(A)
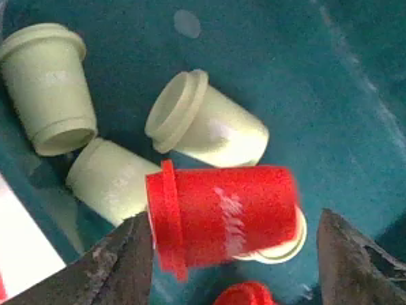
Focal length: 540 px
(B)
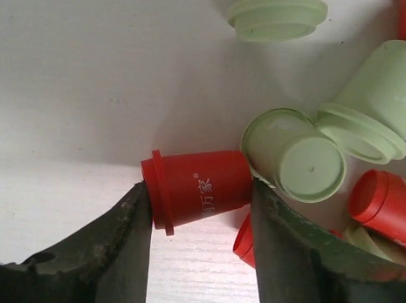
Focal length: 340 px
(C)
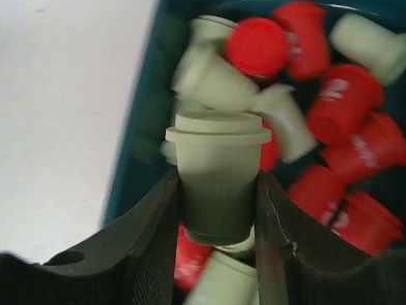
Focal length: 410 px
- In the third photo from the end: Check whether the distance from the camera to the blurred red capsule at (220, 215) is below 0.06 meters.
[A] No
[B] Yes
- A
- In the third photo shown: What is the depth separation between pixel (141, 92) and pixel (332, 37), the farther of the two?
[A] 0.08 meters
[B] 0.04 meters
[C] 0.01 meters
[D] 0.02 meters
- B
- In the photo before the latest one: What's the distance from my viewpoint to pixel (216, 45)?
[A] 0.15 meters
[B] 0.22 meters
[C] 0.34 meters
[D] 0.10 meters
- A
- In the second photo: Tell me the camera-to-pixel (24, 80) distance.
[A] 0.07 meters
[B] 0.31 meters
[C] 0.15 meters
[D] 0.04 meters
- C
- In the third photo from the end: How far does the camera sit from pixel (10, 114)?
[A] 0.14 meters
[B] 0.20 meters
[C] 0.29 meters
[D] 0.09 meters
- B
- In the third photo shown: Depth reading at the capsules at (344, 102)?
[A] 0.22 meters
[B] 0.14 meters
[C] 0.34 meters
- A
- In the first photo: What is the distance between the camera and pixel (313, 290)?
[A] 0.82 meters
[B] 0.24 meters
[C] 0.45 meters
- B
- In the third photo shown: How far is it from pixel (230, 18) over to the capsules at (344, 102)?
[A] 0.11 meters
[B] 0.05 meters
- A
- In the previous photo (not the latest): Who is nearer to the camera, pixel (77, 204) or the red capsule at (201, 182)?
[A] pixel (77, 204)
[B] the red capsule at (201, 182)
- B
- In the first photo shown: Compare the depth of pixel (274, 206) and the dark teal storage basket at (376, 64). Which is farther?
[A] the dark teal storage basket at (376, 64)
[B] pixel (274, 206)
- A
